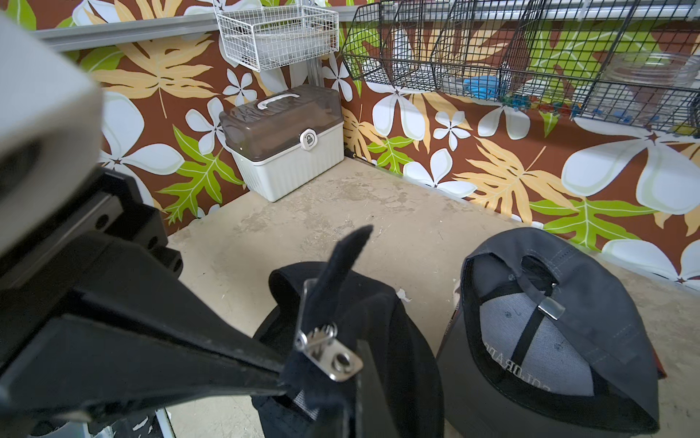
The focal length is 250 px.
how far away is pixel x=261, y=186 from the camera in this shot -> 69.4cm
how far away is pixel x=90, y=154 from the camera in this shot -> 6.5cm
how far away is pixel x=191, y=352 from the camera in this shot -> 8.6cm
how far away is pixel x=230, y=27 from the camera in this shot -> 56.4cm
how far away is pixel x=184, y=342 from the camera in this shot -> 8.8cm
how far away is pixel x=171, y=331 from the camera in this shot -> 8.5cm
